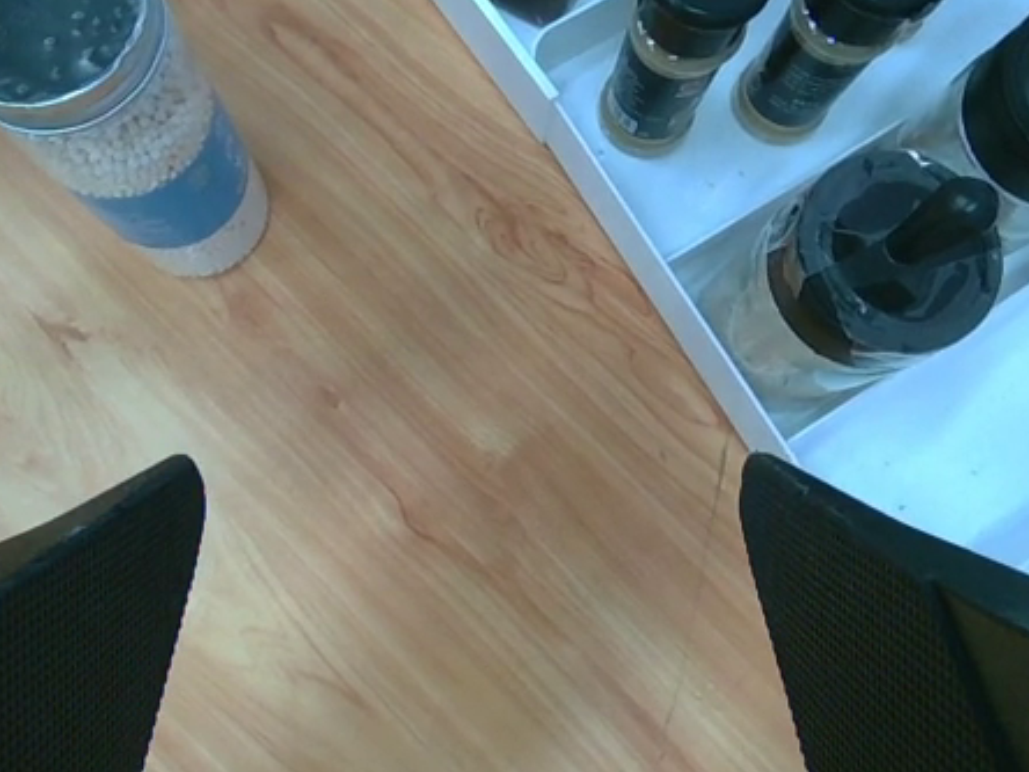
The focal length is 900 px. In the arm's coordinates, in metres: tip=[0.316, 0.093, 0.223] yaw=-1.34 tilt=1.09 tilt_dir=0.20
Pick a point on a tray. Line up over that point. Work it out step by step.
Tray: at (1002, 443)
Going straight down, the gripper lands at: (451, 533)
Gap right in the picture ≈ 0.220 m
Gap up in the picture ≈ 0.033 m
Picture right, in the arm's axes = (cos(yaw), sin(yaw)) = (cos(-1.34), sin(-1.34)) = (0.229, -0.973)
Picture up, in the arm's axes = (-sin(yaw), cos(yaw)) = (0.973, 0.229)
Move = gap right * picture right + gap up * picture up = 0.220 * (0.229, -0.973) + 0.033 * (0.973, 0.229) = (0.082, -0.207) m
Goal = tip + move = (0.316, 0.093) + (0.082, -0.207) = (0.398, -0.114) m
Distance to move = sqrt(0.082^2 + (-0.207)^2) = 0.223 m
Lined up to begin with (within 0.02 m)? 0.223 >= 0.02, so no
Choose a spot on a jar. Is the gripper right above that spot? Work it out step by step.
Jar: at (54, 31)
Going straight down, the gripper lands at: (451, 533)
Gap right in the picture ≈ -0.104 m
Gap up in the picture ≈ 0.119 m
Picture right, in the arm's axes = (cos(yaw), sin(yaw)) = (cos(-1.34), sin(-1.34)) = (0.229, -0.973)
Picture up, in the arm's axes = (-sin(yaw), cos(yaw)) = (0.973, 0.229)
Move = gap right * picture right + gap up * picture up = -0.104 * (0.229, -0.973) + 0.119 * (0.973, 0.229) = (0.092, 0.128) m
Goal = tip + move = (0.316, 0.093) + (0.092, 0.128) = (0.408, 0.221) m
Distance to move = sqrt(0.092^2 + 0.128^2) = 0.158 m
Lined up (within 0.02 m)? 0.158 >= 0.02, so no
